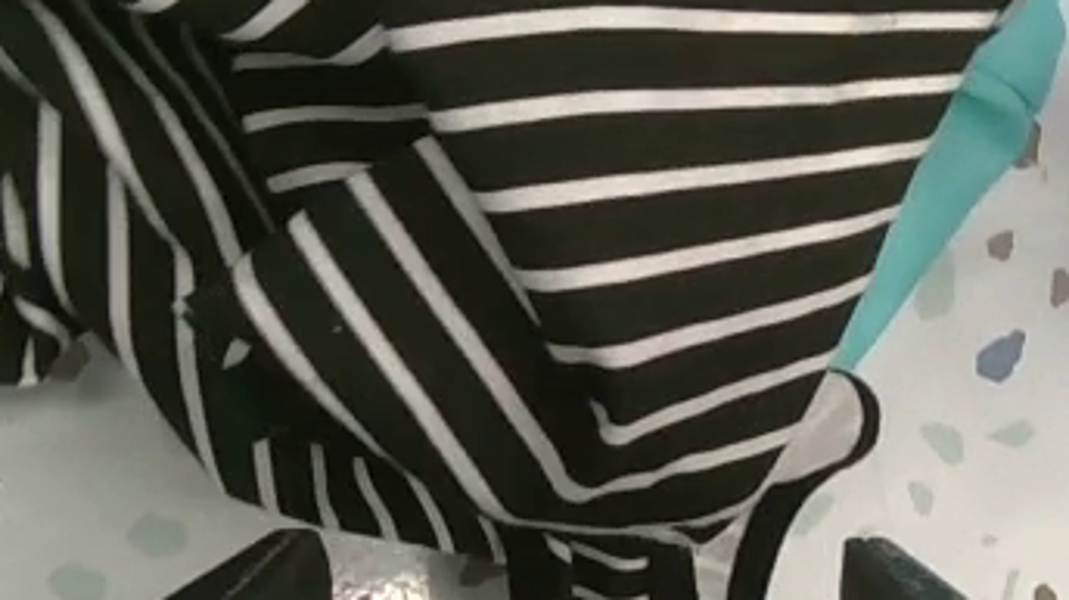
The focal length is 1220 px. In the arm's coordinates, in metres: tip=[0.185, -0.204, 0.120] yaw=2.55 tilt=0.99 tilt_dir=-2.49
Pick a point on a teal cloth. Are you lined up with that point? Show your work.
Teal cloth: pixel (1005, 91)
Spot straight below the gripper: (362, 521)
Offset right in the picture ~ 0.159 m
Offset up in the picture ~ 0.107 m
Picture right, in the arm's axes = (cos(yaw), sin(yaw)) = (cos(2.55), sin(2.55)) = (-0.830, 0.558)
Picture up, in the arm's axes = (-sin(yaw), cos(yaw)) = (-0.558, -0.830)
Move = offset right * picture right + offset up * picture up = 0.159 * (-0.830, 0.558) + 0.107 * (-0.558, -0.830) = (-0.192, 0.000) m
New position = tip + move = (0.185, -0.204) + (-0.192, 0.000) = (-0.007, -0.204) m
Distance to move = sqrt((-0.192)**2 + 0.000**2) = 0.192 m
Lined up (within 0.02 m)? 0.192 >= 0.02, so no
